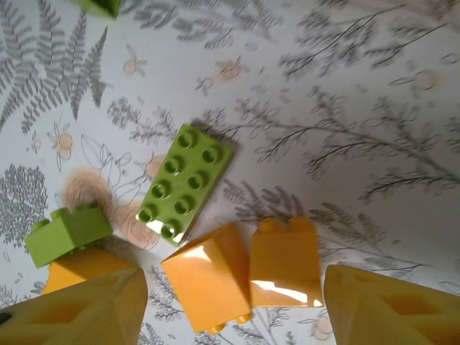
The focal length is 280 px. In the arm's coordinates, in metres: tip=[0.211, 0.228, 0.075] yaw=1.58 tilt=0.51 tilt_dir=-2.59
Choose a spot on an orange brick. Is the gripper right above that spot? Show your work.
Orange brick: at (80, 266)
Where the gripper would land: (258, 245)
Error right in the picture ≈ -0.102 m
Error up in the picture ≈ -0.017 m
Picture right, in the arm's axes = (cos(yaw), sin(yaw)) = (cos(1.58), sin(1.58)) = (-0.009, 1.000)
Picture up, in the arm's axes = (-sin(yaw), cos(yaw)) = (-1.000, -0.009)
Move = error right × picture right + error up × picture up = -0.102 × (-0.009, 1.000) + (-0.017) × (-1.000, -0.009) = (0.018, -0.102) m
New position = tip + move = (0.211, 0.228) + (0.018, -0.102) = (0.229, 0.126) m
Distance to move = √(0.018² + (-0.102)²) = 0.104 m
Lined up (within 0.02 m)? 0.104 ≥ 0.02, so no
